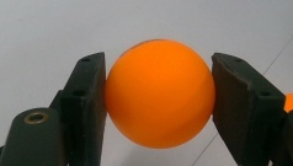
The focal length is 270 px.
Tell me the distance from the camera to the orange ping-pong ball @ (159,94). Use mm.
approx. 93 millimetres
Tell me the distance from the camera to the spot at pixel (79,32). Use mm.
approx. 201 millimetres
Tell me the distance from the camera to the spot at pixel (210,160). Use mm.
approx. 162 millimetres
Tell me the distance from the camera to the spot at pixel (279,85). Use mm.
approx. 201 millimetres
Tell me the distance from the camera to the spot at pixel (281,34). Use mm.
approx. 230 millimetres
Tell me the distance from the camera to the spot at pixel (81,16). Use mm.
approx. 210 millimetres
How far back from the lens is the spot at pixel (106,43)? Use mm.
approx. 199 millimetres
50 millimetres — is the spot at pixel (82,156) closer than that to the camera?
no
